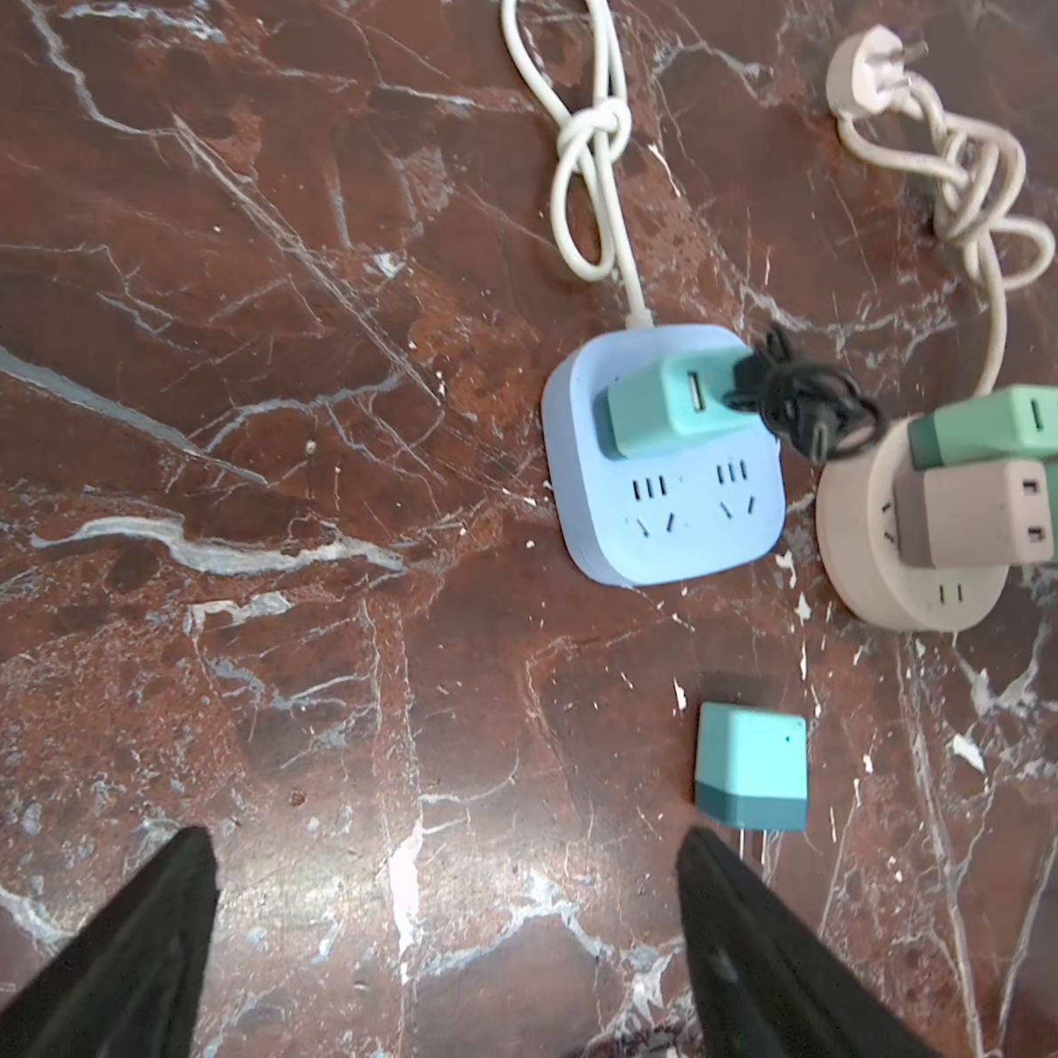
distance from camera to the teal plug cube near (750, 747)? Answer in a sentence.
=> It's roughly 24.8 centimeters from the lens.
Ignore everything else; how wide is the teal plug cube near (750, 747)? Answer in a sentence.
=> I'd put it at 4.6 centimeters.
Estimate, in the real 3D scene, the distance from the teal plug cube near (750, 747) to the power strip near (662, 519). Answer in a sentence.
=> They're about 9.8 centimeters apart.
Estimate depth: the power strip near (662, 519). Tell me briefly.
=> Close to 23.9 centimeters.
